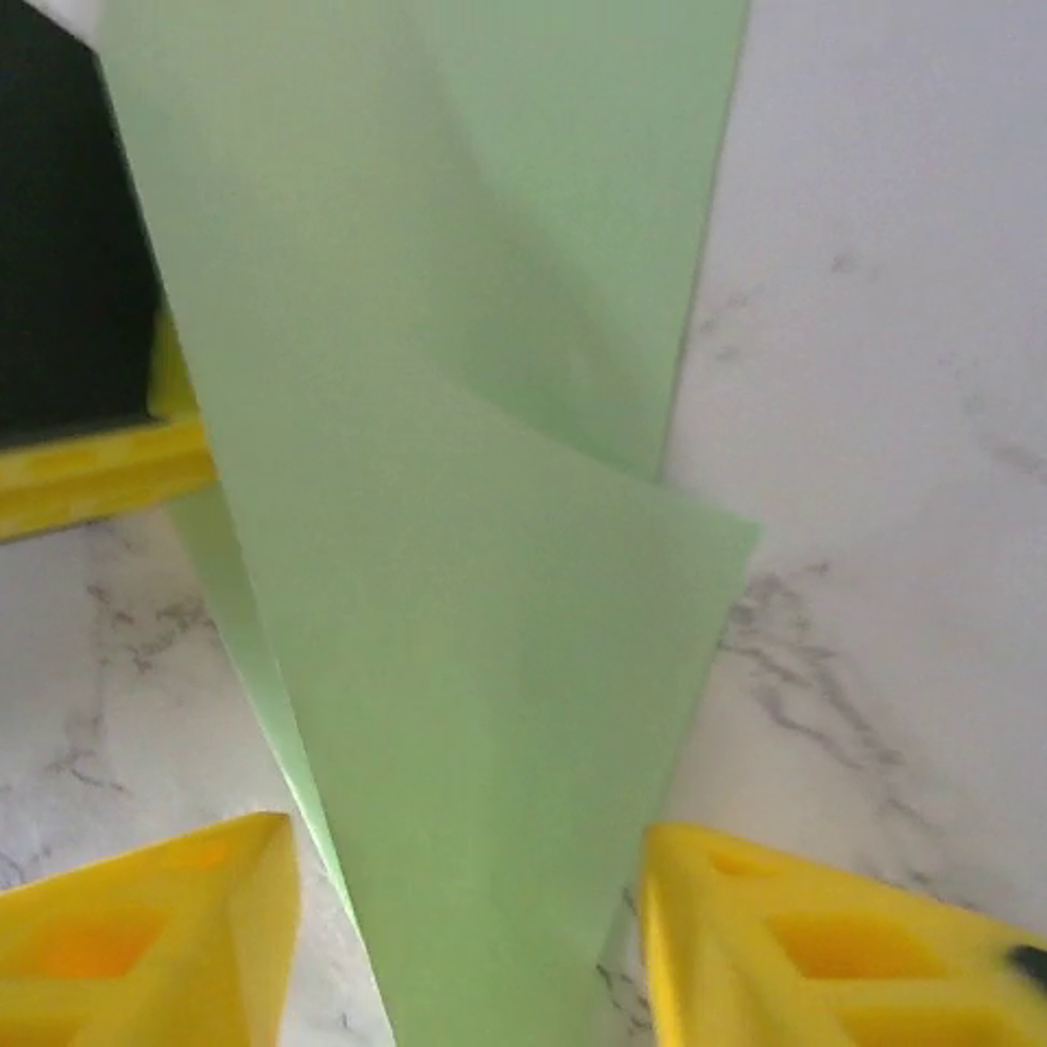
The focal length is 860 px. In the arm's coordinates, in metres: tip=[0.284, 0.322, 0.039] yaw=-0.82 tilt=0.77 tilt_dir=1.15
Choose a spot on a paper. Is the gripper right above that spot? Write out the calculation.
Paper: at (430, 371)
Spot straight below the gripper: (528, 846)
Error right in the image ~ -0.013 m
Error up in the image ~ 0.070 m
Image right, in the arm's axes = (cos(yaw), sin(yaw)) = (cos(-0.82), sin(-0.82)) = (0.682, -0.731)
Image up, in the arm's axes = (-sin(yaw), cos(yaw)) = (0.731, 0.682)
Move = error right * image right + error up * image up = -0.013 * (0.682, -0.731) + 0.070 * (0.731, 0.682) = (0.042, 0.057) m
New position = tip + move = (0.284, 0.322) + (0.042, 0.057) = (0.326, 0.379) m
Distance to move = sqrt(0.042**2 + 0.057**2) = 0.071 m
Lined up (within 0.02 m)? 0.071 >= 0.02, so no
